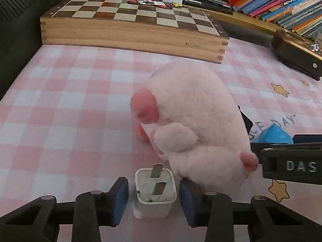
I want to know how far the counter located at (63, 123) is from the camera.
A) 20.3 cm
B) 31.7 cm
A) 20.3 cm
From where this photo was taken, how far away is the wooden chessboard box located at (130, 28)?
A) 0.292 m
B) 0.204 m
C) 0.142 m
A) 0.292 m
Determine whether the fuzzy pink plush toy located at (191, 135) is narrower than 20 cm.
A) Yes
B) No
A) Yes
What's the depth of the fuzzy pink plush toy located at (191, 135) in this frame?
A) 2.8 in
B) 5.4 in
B) 5.4 in
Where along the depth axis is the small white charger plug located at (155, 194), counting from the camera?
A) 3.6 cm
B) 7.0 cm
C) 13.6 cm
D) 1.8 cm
C) 13.6 cm
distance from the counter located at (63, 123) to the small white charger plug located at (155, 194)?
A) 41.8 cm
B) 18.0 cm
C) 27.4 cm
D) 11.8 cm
D) 11.8 cm
